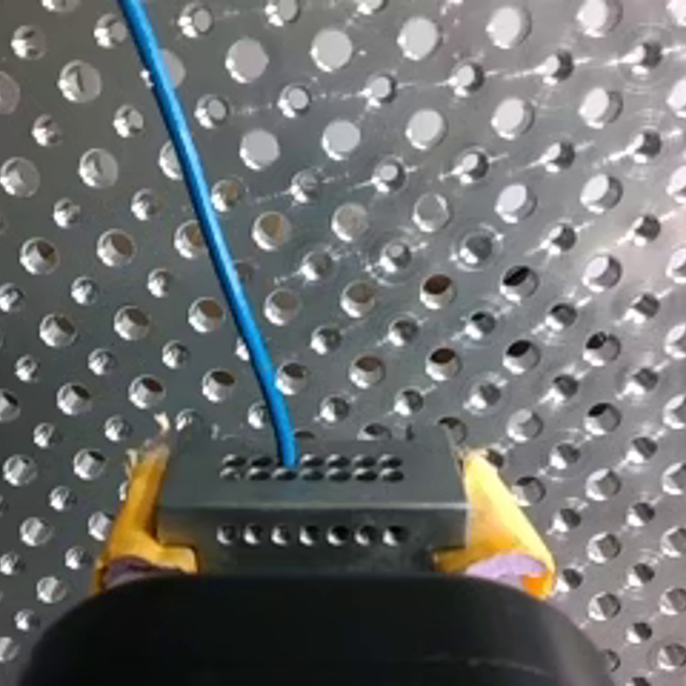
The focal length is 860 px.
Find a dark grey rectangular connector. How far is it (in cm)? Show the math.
Location: (355, 513)
Opposite edges: (161, 503), (467, 503)
Size in the image = 467 - 161 = 306 px
Real size ≈ 4.0 cm
Depth = focal length * real size / size in the image = 860 * 4.0 / 306 = 11.2 cm
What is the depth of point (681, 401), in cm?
22.8
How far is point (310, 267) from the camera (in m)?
0.220
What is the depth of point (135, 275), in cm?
22.1
